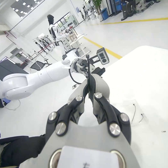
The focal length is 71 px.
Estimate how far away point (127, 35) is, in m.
2.13
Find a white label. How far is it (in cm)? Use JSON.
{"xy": [88, 157], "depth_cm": 4.3}
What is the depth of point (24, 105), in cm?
246.1
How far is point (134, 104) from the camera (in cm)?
34.2
